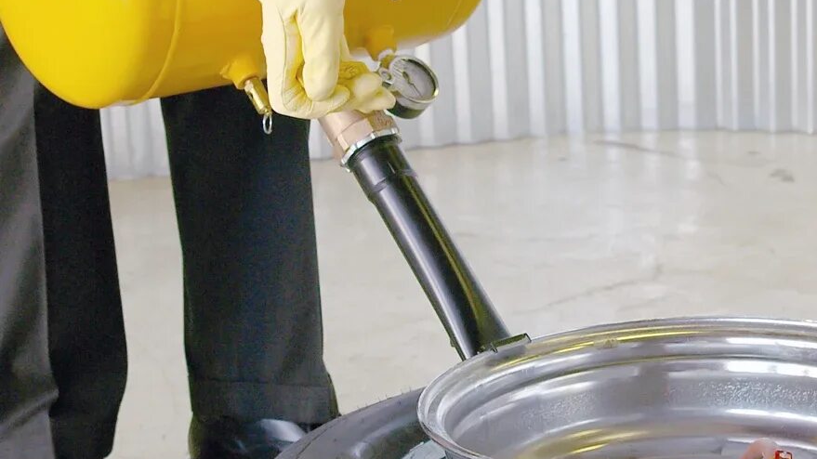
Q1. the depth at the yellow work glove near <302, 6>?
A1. approximately 1.59 meters

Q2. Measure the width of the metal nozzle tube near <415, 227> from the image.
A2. approximately 0.04 meters

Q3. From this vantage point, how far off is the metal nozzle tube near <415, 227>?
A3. approximately 1.60 meters

